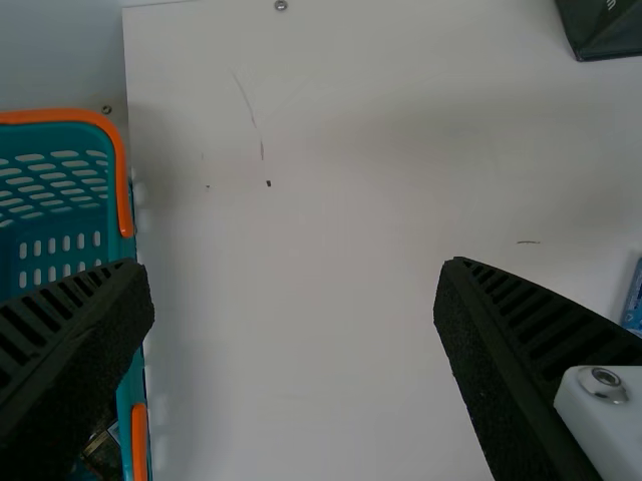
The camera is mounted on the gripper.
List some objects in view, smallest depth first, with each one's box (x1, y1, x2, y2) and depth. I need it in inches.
- black plastic object: [0, 260, 153, 480], 3.1 in
- black plastic object: [433, 258, 642, 481], 3.2 in
- blue packet: [620, 259, 642, 337], 14.0 in
- teal plastic basket: [0, 110, 146, 481], 19.5 in

